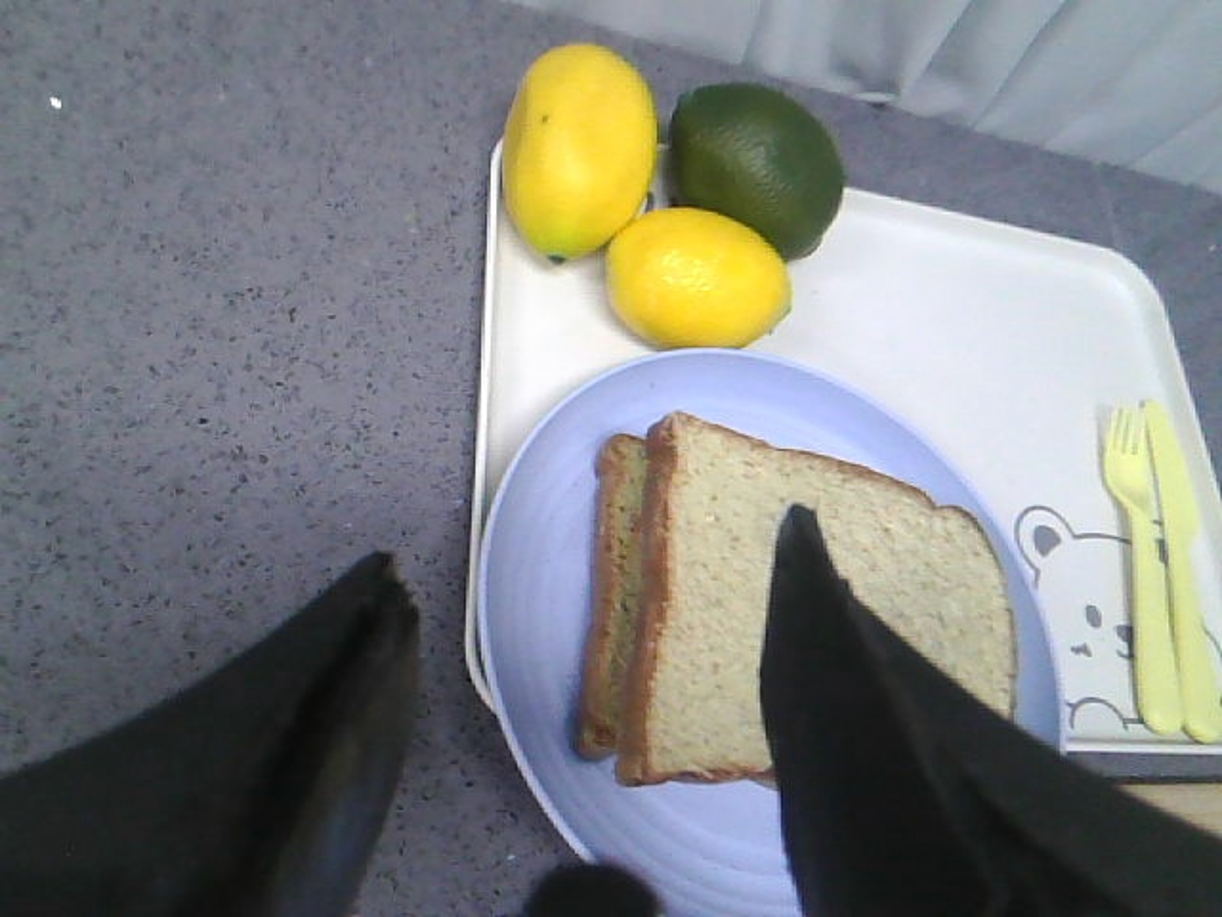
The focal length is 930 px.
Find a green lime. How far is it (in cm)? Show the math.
Location: (758, 161)
Endpoints: (670, 120), (838, 203)
Span in pixels = √((838 − 670)² + (203 − 120)²) = 187 px
Real span ≈ 7.9 cm
Distance from the camera = focal length × real span ÷ span in pixels = 930 × 7.9 ÷ 187 = 39.3 cm
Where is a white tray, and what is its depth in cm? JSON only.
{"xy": [955, 325], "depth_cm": 47.9}
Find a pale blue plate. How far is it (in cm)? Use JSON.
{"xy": [556, 633], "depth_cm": 32.5}
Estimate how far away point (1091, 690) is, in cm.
41.9
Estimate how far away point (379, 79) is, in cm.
40.9
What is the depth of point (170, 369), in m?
0.328
